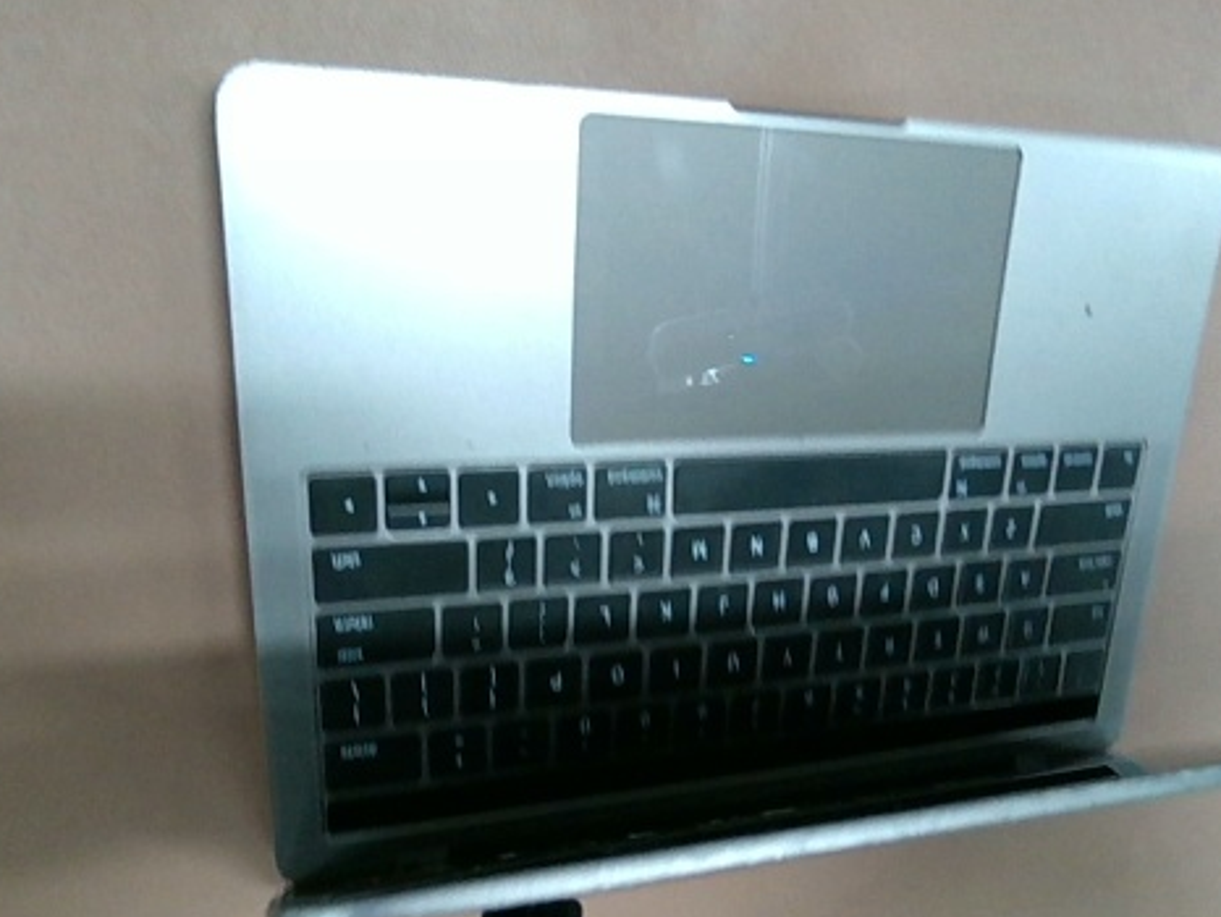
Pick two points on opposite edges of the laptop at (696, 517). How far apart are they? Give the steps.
Physical size ≈ 21.7 cm
Edge pixels: (670, 876), (727, 102)
Size in the image = √((727 − 670)² + (876 − 102)²) = 776 px
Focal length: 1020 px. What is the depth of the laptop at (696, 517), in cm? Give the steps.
Depth = focal length × physical size / size in the image = 1020 × 21.7 / 776 = 28.5 cm
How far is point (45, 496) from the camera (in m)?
0.235
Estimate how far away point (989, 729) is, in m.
0.355
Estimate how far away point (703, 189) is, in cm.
26.3
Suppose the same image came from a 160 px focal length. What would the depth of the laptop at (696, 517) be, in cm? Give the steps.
Depth = focal length × physical size / size in the image = 160 × 21.7 / 776 = 4.5 cm
